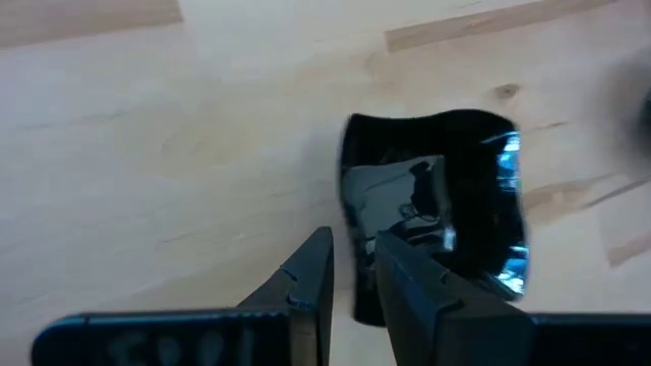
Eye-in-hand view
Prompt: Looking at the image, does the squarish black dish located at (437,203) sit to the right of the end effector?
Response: yes

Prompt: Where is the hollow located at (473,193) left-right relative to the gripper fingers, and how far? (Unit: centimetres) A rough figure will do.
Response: right 6 centimetres

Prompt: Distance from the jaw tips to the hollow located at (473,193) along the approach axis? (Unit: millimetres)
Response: 56 millimetres

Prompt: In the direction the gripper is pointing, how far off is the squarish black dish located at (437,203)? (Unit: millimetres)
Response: 60 millimetres

